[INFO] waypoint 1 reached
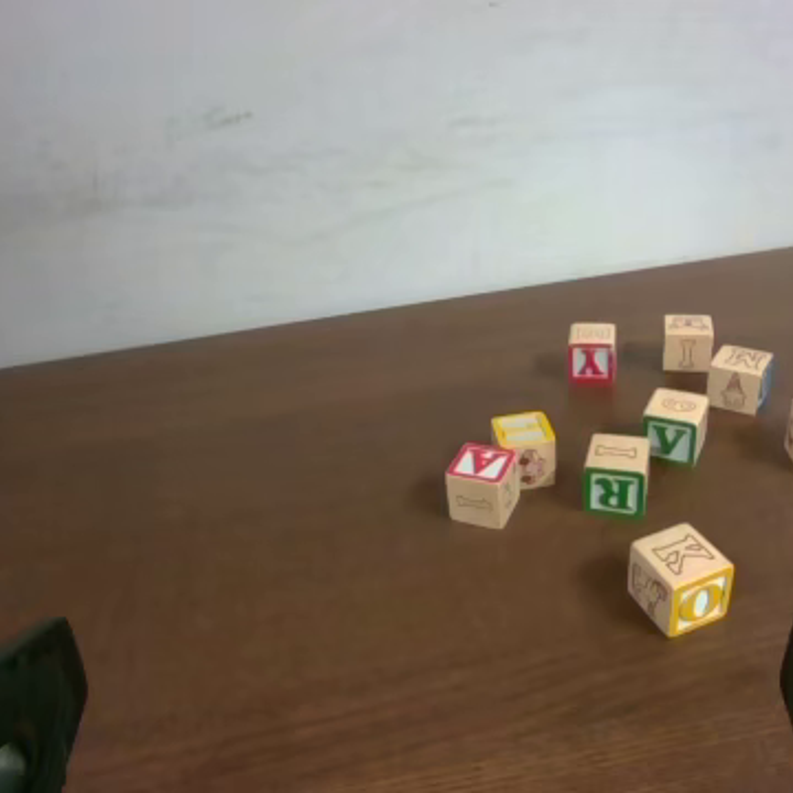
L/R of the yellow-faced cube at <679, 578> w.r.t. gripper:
right
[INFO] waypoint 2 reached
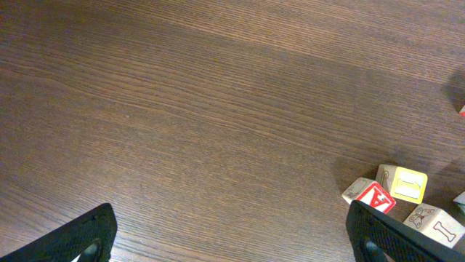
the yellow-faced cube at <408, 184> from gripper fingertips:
21.7cm
